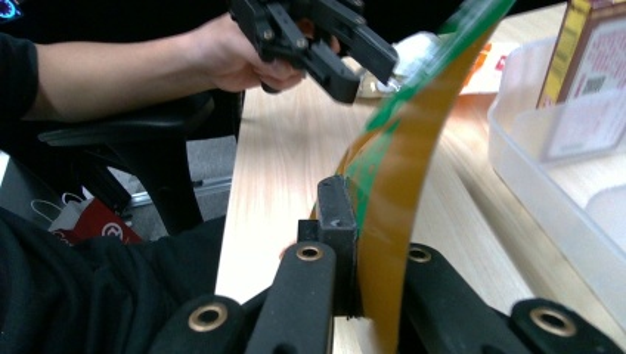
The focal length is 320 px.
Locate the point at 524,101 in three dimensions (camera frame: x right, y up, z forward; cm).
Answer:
(16.8, 6.0, 25.2)

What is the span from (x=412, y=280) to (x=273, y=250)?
208mm

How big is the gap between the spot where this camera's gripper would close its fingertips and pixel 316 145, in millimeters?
244

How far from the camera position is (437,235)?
0.239 meters

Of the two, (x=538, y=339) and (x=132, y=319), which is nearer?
(x=538, y=339)

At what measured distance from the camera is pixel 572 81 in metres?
0.214

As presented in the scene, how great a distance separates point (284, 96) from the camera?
450mm

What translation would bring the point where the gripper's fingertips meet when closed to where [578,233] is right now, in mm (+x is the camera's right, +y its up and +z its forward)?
(143, -26, 70)

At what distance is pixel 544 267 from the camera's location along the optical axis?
0.206 meters

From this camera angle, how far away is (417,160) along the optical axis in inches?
2.41

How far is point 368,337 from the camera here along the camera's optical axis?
73mm

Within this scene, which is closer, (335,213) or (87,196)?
(335,213)

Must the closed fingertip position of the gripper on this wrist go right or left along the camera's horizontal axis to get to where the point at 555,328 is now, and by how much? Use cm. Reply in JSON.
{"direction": "right", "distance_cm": 3.1}

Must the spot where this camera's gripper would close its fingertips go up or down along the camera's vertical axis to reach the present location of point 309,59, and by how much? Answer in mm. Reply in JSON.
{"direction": "up", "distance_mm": 83}

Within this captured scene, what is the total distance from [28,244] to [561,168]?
0.448 metres

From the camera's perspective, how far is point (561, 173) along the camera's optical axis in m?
0.255

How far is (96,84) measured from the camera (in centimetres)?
34.4

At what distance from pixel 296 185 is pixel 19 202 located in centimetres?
90.6

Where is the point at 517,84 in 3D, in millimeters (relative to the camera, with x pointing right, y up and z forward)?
(158, 71, 247)

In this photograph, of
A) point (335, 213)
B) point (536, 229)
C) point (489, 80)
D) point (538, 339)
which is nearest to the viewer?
point (538, 339)

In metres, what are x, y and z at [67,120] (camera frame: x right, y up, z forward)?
(-0.294, 0.068, 0.382)

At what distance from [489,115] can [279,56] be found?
0.540 ft

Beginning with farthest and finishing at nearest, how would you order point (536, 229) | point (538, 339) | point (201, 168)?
point (201, 168)
point (536, 229)
point (538, 339)

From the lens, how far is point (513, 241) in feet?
0.733

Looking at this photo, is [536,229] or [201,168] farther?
[201,168]

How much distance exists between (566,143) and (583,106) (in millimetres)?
31

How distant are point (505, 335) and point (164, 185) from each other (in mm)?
481
